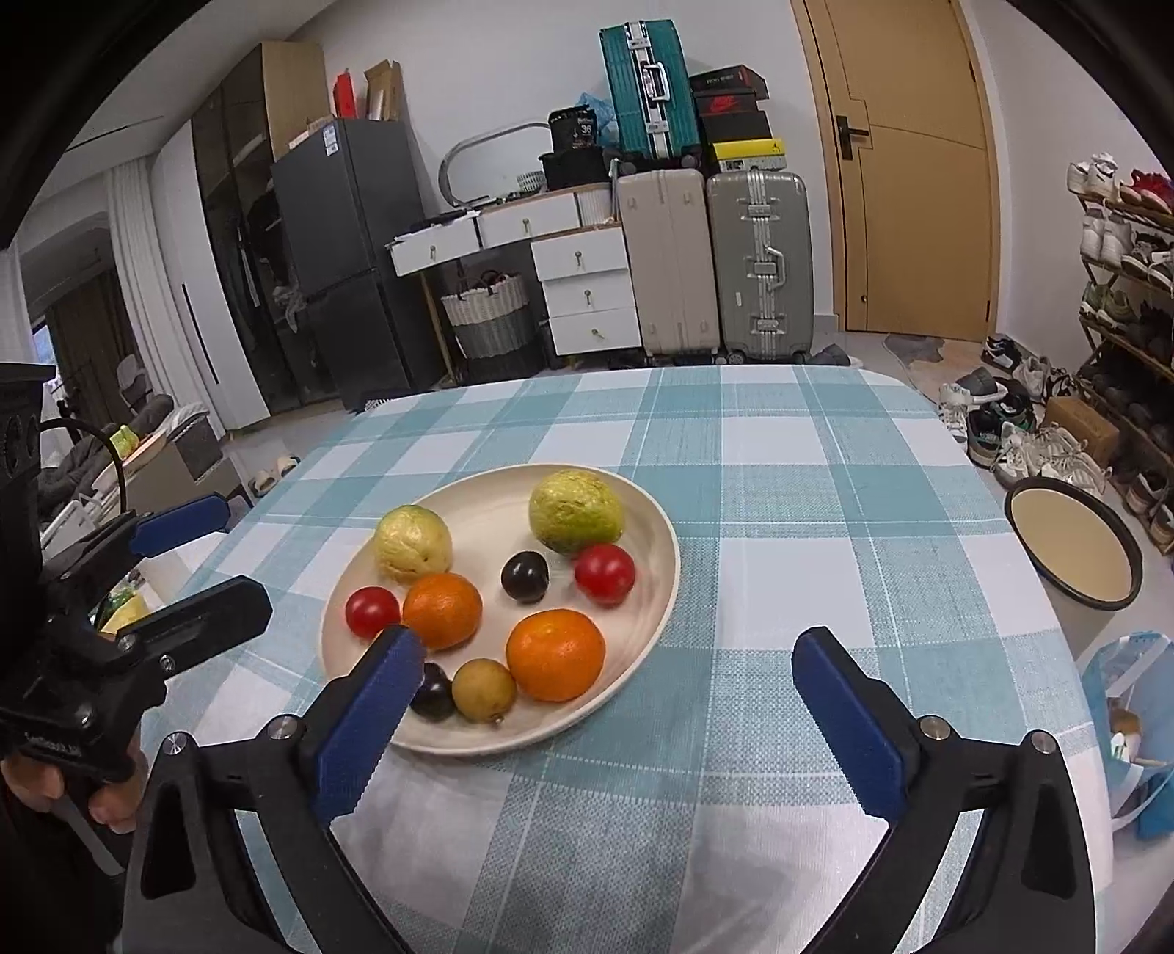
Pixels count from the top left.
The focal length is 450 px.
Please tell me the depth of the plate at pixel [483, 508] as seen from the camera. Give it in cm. I'd say 30.2 cm.
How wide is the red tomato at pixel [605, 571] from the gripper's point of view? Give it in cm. About 3.0 cm across.
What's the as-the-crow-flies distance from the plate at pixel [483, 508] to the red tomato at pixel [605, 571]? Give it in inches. Roughly 5.0 in.
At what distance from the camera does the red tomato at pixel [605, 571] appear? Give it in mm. Maybe 212 mm.
